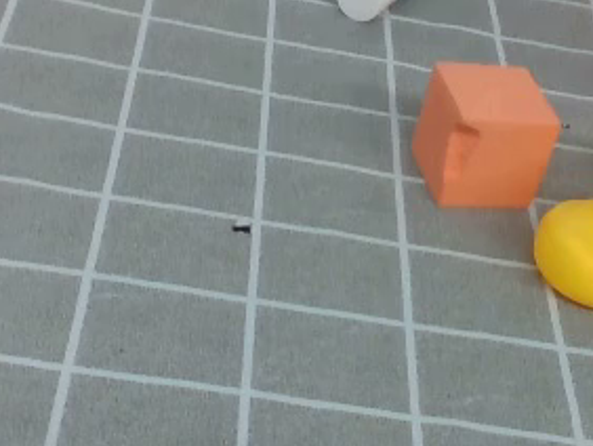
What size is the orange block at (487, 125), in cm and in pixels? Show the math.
Real size ≈ 4.9 cm
Endpoints: (483, 207), (490, 66)
Size in pixels = √((490 − 483)² + (207 − 66)²) = 141 px
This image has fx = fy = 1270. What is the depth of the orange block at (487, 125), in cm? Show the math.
Distance from the camera = focal length × real size ÷ size in pixels = 1270 × 4.9 ÷ 141 = 44.1 cm
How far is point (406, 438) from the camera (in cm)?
35.8
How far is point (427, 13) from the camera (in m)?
0.56
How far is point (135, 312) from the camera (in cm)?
37.5
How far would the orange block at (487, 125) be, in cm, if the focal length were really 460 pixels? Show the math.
Distance from the camera = focal length × real size ÷ size in pixels = 460 × 4.9 ÷ 141 = 16.0 cm
